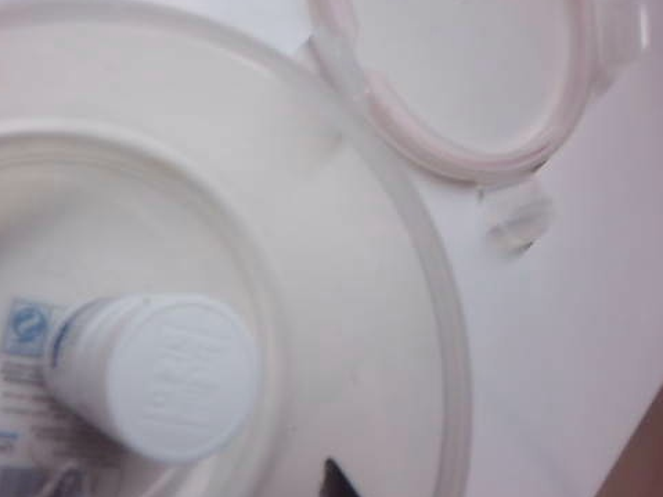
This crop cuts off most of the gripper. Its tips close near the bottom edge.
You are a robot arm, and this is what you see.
Measured in the wrist cam image, the lid located at column 49, row 154's vertical distance from the end effector's aim line is 0.015 m up.
For the fingertips to be even with the lid located at column 49, row 154, the arm must advance 0.099 m.
In the photo, the lid located at column 49, row 154 is found to the left of the gripper.
